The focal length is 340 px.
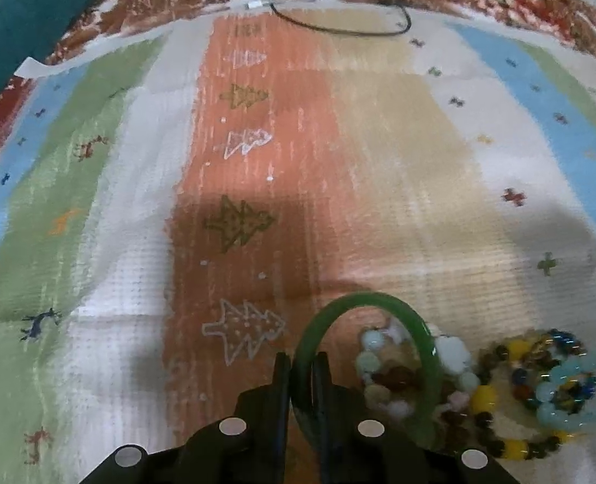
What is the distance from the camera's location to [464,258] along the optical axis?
180 mm

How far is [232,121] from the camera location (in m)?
0.246

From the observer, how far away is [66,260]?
0.618ft

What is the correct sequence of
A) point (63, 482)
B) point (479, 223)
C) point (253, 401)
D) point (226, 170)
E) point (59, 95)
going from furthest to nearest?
point (59, 95) > point (226, 170) > point (479, 223) > point (63, 482) > point (253, 401)

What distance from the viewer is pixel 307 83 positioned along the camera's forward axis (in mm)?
272

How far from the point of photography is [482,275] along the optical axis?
17.4cm

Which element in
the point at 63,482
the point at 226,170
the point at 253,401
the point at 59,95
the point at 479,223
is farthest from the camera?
the point at 59,95

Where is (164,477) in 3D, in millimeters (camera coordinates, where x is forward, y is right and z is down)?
(56, -30, 50)

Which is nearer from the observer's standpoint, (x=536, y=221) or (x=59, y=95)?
(x=536, y=221)

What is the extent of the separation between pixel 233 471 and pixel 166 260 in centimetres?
14.5

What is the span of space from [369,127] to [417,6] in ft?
1.174

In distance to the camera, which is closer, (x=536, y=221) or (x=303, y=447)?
(x=303, y=447)

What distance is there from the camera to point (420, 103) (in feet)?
0.849

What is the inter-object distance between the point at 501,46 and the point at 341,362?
0.480 meters

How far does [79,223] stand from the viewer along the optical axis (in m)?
0.204

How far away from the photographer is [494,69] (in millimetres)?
307

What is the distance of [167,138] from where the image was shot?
0.792 feet

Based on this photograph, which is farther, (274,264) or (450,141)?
(450,141)

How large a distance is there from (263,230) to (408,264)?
0.278ft

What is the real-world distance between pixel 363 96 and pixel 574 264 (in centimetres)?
20.9

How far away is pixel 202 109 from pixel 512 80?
335 millimetres

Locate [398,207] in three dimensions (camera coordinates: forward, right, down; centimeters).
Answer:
(20.0, 6.2, -2.2)

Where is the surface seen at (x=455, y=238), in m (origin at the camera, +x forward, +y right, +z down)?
(0.187, 0.095, -0.004)
